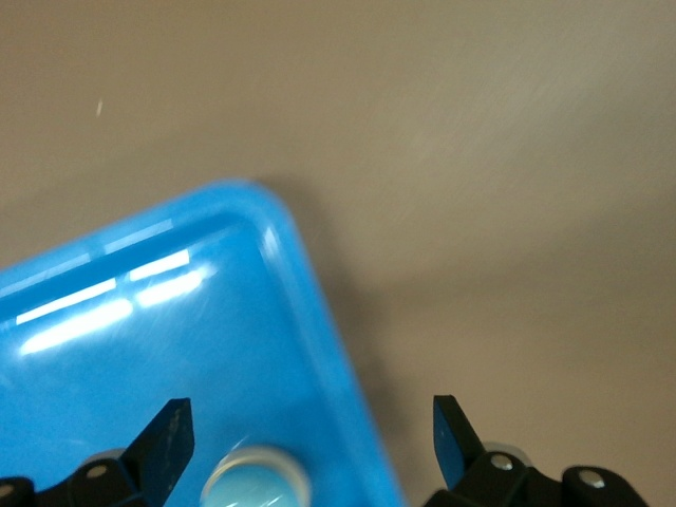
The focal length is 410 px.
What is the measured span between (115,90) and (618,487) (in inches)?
11.41

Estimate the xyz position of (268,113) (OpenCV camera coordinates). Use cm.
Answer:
(-4.2, -8.3, 23.7)

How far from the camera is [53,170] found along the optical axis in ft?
0.81

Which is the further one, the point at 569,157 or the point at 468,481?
the point at 569,157

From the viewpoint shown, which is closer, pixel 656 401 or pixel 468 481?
pixel 468 481

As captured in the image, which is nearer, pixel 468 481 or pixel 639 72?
pixel 468 481

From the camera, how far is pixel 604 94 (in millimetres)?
227

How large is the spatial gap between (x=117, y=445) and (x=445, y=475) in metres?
0.22

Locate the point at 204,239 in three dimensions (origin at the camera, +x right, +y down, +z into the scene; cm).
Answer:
(-8.0, -0.9, 24.1)

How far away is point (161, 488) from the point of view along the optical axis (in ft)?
0.40

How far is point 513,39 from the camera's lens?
8.91 inches

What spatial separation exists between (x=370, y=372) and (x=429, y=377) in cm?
3.6

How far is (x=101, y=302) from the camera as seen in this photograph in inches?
9.80

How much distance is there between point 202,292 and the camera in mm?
245

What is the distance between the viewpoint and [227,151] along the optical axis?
24.1 centimetres

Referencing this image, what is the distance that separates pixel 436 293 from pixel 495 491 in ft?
0.50

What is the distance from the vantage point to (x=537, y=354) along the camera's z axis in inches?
9.51

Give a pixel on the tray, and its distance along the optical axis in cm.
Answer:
(127, 359), 25.2 cm

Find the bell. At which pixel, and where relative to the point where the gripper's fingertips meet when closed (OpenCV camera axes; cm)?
[255,481], offset (-3.9, 7.1, 7.1)
